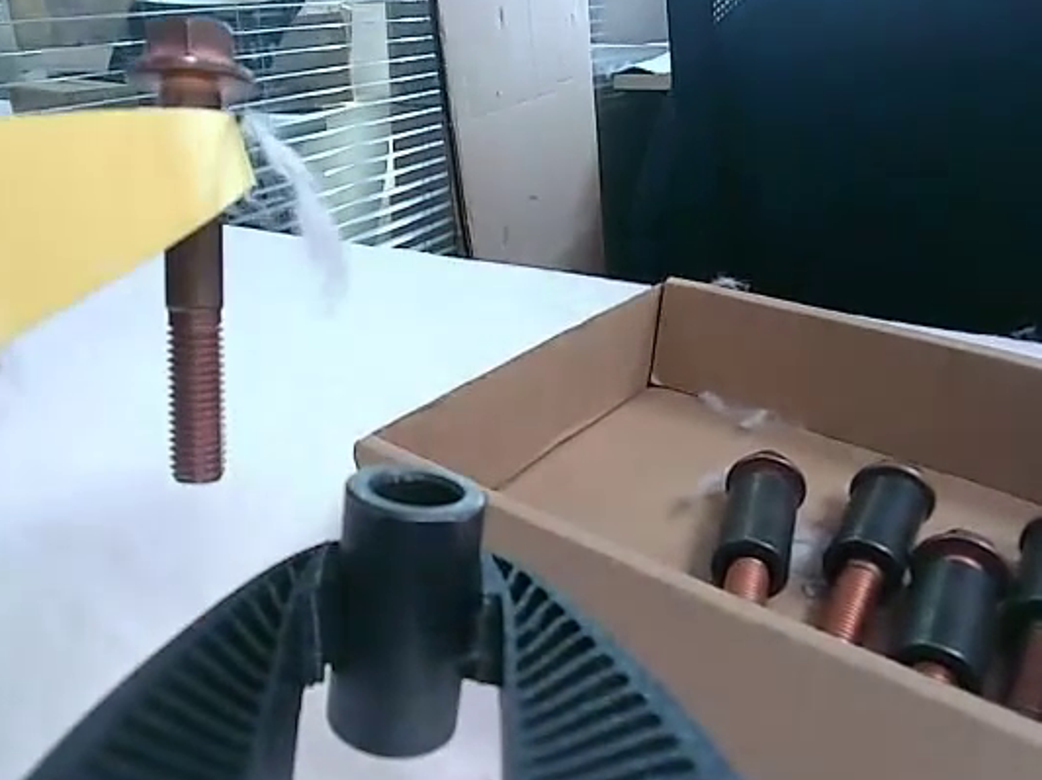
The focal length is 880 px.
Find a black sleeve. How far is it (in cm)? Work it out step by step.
Position in the image: (407, 606)
Endpoints: (412, 468), (412, 757)
Apparent size = 757 - 468 = 289 px
True size ≈ 4.1 cm
Distance = focal length × true size / apparent size = 880 × 4.1 / 289 = 12.5 cm
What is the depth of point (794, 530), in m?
0.245
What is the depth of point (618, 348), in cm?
30.9
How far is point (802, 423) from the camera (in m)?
0.294
